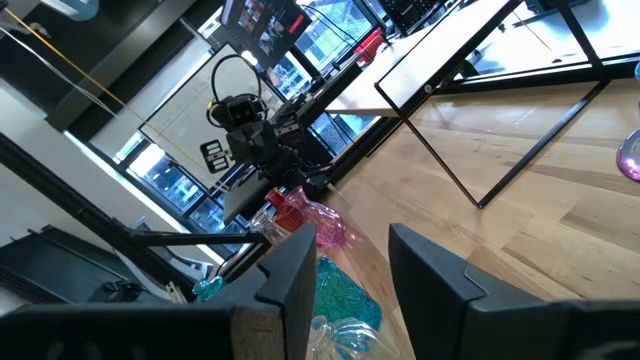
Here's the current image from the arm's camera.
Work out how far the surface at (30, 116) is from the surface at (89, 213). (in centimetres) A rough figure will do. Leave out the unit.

334

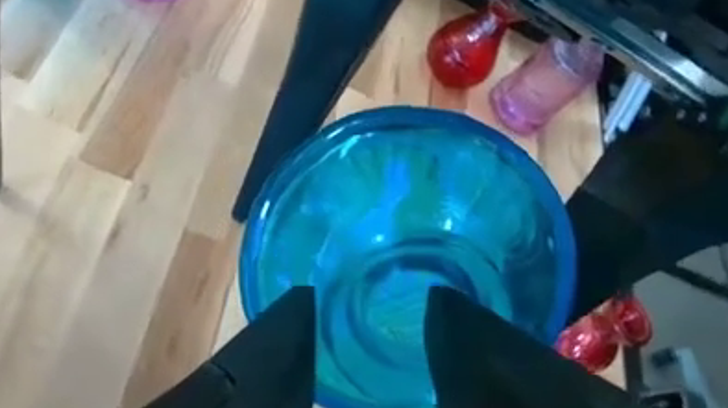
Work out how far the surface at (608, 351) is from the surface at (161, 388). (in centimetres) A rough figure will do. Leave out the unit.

31

